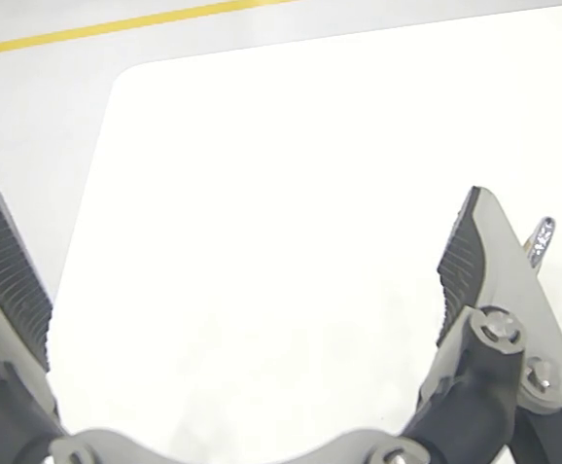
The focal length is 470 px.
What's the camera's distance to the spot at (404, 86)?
It's 394 mm away.
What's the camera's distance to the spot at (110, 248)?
It's 323 mm away.
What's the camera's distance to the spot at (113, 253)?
It's 320 mm away.
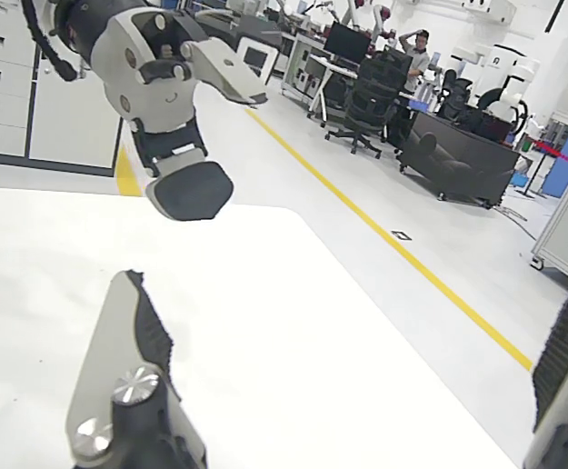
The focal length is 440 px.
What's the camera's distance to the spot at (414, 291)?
It's 2316 mm away.
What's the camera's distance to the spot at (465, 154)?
It's 4240 mm away.
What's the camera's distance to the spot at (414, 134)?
It's 4780 mm away.
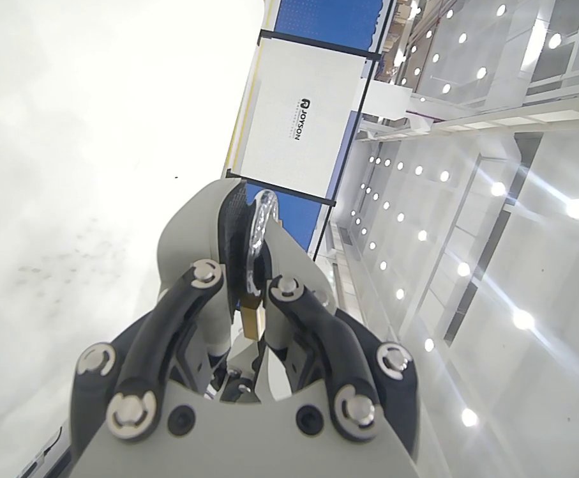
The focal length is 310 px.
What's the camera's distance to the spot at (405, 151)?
It's 9023 mm away.
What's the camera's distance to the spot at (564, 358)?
It's 4993 mm away.
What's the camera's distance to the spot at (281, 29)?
It's 2759 mm away.
